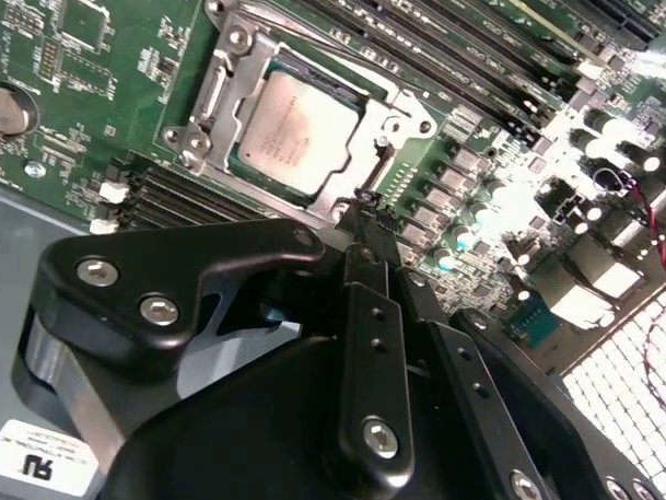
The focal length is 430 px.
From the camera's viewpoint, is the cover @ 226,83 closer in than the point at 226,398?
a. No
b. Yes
a
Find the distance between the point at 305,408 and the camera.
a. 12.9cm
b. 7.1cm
b
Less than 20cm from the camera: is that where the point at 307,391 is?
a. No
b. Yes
b
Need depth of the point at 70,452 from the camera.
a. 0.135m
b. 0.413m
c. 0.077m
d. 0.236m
a
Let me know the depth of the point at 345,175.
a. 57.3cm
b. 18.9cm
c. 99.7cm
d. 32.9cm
b
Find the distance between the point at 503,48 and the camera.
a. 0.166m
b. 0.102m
a
